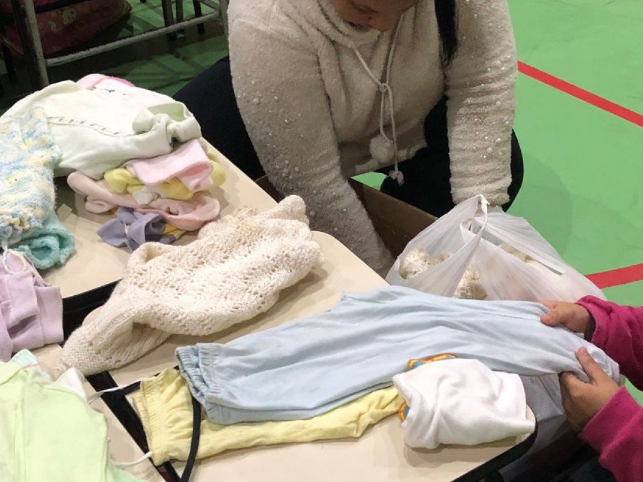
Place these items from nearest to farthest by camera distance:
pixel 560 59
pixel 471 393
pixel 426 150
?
1. pixel 471 393
2. pixel 426 150
3. pixel 560 59

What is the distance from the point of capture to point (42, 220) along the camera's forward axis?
5.11ft

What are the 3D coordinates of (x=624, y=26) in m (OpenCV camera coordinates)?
(1.30, -0.92, 3.75)

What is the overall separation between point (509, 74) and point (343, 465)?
1261 mm

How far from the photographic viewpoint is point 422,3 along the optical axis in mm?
2001

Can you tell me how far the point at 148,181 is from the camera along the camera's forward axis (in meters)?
1.61

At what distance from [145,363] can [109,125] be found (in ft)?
1.81

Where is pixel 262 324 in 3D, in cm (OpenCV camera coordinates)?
(-9, 13, 142)

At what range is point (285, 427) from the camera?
1.22 meters

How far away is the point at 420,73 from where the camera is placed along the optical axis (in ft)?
6.84

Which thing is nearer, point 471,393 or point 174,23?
point 471,393

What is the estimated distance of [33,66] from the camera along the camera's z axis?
333 centimetres

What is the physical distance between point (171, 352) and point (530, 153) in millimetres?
1978

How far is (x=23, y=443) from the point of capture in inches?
44.4

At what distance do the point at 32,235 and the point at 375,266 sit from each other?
0.88 m

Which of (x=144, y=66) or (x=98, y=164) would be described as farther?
(x=144, y=66)

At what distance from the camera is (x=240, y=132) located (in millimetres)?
2304

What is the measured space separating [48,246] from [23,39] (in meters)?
2.02

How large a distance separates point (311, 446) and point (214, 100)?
1.29 metres

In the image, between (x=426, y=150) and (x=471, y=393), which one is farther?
(x=426, y=150)

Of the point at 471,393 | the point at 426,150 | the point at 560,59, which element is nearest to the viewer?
the point at 471,393

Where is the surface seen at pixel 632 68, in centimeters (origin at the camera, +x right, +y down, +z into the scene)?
(123, -68, 345)

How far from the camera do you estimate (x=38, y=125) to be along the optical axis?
5.74 feet
